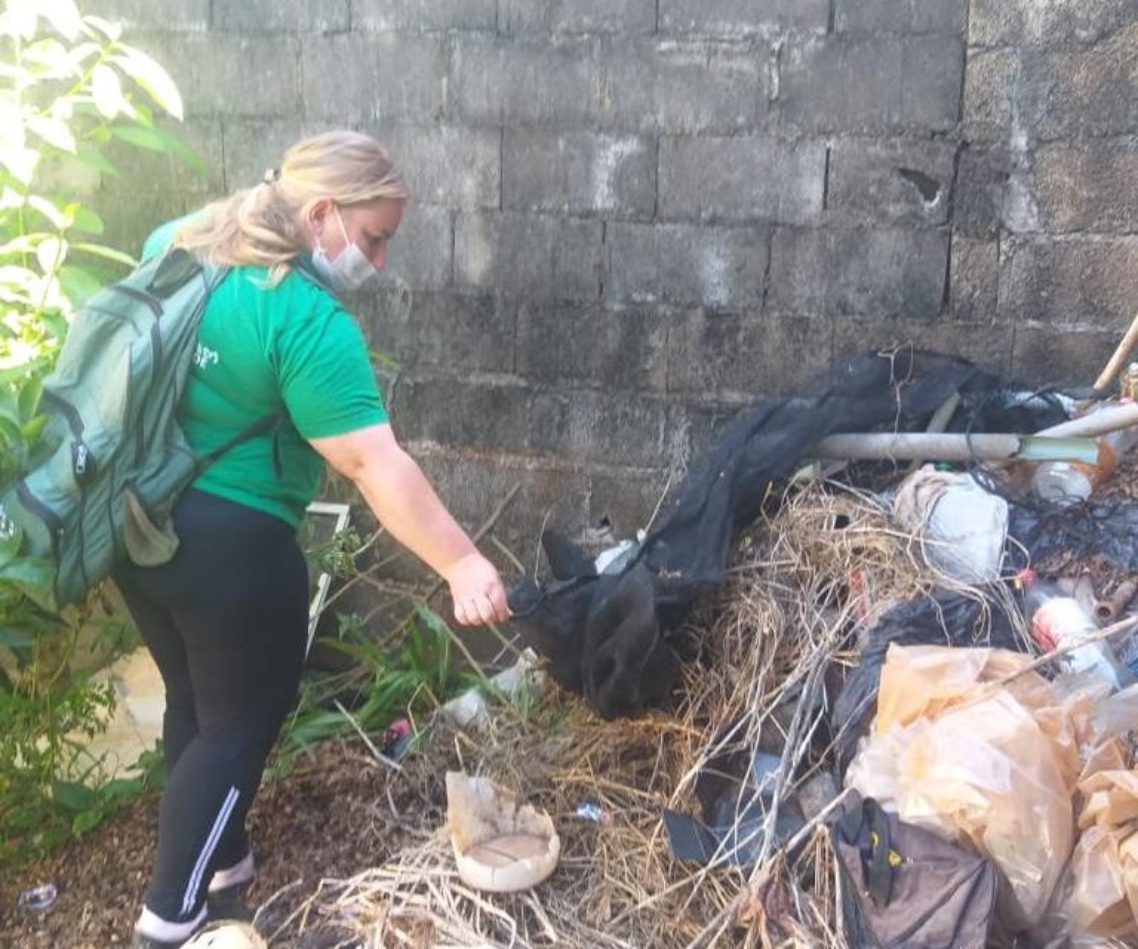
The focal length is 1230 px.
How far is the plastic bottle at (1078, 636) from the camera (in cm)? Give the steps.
Edges: (1028, 569), (1110, 688)
True size: about 28.8 cm
Apparent size = sqrt((1110 - 1028)^2 + (688 - 569)^2) = 145 px
Depth = focal length * true size / apparent size = 1230 * 28.8 / 145 = 244.3 cm
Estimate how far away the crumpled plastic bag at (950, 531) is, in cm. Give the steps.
Edges: (964, 472), (964, 584)
True size: about 24.7 cm
Apparent size = 584 - 472 = 112 px
Depth = focal length * true size / apparent size = 1230 * 24.7 / 112 = 271.3 cm
